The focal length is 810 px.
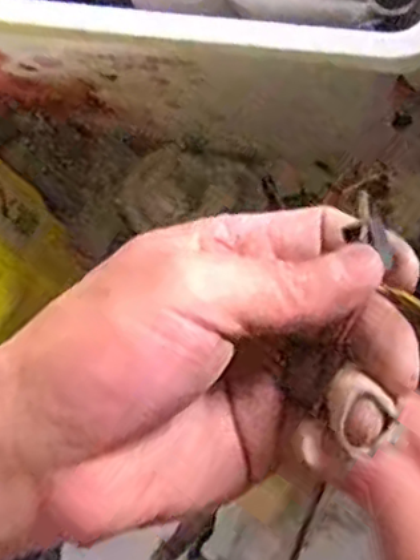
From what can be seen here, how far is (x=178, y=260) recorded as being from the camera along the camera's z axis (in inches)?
9.15

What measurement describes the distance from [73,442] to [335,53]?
0.303 m

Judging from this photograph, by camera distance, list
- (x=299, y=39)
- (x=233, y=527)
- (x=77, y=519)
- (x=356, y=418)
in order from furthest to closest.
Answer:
(x=233, y=527)
(x=299, y=39)
(x=77, y=519)
(x=356, y=418)

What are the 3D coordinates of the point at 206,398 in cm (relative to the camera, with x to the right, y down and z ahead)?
(-0.1, 3.6, 25.8)

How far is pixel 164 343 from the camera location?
224 millimetres

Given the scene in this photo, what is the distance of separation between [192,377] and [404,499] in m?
0.084

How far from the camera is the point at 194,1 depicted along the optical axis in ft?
1.649

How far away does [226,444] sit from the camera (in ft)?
0.842

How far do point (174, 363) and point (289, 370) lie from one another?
52 mm

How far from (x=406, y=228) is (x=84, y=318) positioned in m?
0.538

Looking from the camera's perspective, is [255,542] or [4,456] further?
[255,542]

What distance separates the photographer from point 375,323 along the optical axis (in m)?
0.237

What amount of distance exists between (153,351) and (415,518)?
0.101 metres

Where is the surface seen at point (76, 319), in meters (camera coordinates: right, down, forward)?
(-0.037, 0.011, 0.233)

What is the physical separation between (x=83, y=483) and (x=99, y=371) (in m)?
0.034

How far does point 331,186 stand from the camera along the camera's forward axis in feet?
2.421

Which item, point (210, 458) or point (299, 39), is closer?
point (210, 458)

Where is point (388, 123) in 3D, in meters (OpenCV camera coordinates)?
(0.168, -0.147, 0.741)

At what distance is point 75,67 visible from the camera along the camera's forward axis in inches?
21.94

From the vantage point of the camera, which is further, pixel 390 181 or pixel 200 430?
pixel 390 181

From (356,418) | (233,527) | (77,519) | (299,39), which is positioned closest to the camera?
(356,418)

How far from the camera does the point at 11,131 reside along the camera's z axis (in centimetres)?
66.5

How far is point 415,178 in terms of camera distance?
0.730 m
